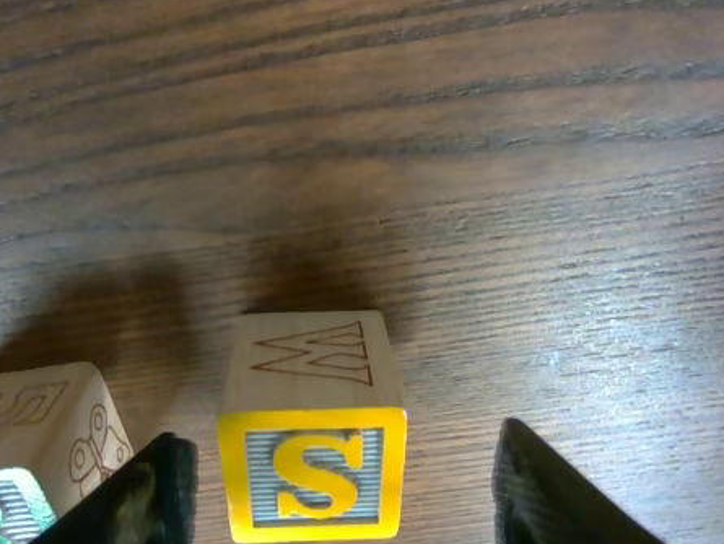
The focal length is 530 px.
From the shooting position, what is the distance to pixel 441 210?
10.3 centimetres

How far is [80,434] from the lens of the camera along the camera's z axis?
97 millimetres

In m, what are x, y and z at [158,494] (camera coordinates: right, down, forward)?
(-0.034, 0.037, 0.084)

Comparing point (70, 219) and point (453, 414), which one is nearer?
point (70, 219)

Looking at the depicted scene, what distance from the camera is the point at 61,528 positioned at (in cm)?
6.4

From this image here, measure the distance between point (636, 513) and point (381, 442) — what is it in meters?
0.096

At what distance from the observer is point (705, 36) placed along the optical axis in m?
0.094

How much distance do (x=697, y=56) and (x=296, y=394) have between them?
90 millimetres

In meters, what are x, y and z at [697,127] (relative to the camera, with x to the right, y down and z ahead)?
(0.061, -0.026, 0.100)

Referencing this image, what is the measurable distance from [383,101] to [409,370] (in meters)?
0.058

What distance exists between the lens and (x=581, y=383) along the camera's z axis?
12.3 cm

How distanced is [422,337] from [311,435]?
0.037 m

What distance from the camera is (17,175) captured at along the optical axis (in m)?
0.092

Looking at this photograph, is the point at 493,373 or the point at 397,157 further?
the point at 493,373

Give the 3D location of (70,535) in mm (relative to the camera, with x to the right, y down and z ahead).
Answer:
(-36, 33, 63)

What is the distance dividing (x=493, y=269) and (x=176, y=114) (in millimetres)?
67

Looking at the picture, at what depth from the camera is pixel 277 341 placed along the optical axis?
100mm

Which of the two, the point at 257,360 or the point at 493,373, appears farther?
the point at 493,373

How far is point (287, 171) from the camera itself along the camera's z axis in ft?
0.316

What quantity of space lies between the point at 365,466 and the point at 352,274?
0.120 ft

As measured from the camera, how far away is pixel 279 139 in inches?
3.69
